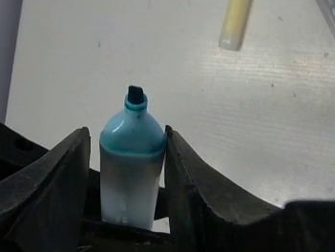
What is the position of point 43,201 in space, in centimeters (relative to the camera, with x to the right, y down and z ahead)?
(-2.8, 1.7, 8.3)

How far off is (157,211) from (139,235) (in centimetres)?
1.9

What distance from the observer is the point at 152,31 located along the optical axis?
0.518 m

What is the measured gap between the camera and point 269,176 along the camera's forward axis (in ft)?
1.422

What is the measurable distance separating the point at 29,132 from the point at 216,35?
0.392m

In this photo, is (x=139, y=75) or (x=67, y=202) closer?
(x=67, y=202)

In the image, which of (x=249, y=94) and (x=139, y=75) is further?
(x=139, y=75)

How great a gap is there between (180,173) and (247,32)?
0.375 m

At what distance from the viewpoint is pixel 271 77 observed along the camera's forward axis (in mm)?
431

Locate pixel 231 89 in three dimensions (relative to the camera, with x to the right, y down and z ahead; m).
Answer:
(0.076, -0.045, 0.456)

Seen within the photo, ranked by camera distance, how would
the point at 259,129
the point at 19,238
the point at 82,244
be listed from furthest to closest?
the point at 259,129 > the point at 82,244 > the point at 19,238

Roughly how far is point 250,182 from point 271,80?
0.390 ft

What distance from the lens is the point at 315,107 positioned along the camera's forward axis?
40.6 cm

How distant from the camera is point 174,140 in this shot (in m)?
0.130

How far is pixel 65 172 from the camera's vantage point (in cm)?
10.6

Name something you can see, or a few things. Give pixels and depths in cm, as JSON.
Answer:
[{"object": "orange-capped pen", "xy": [326, 5], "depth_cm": 38.6}]

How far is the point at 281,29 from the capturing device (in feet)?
1.388

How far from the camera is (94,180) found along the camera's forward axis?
6.84 inches
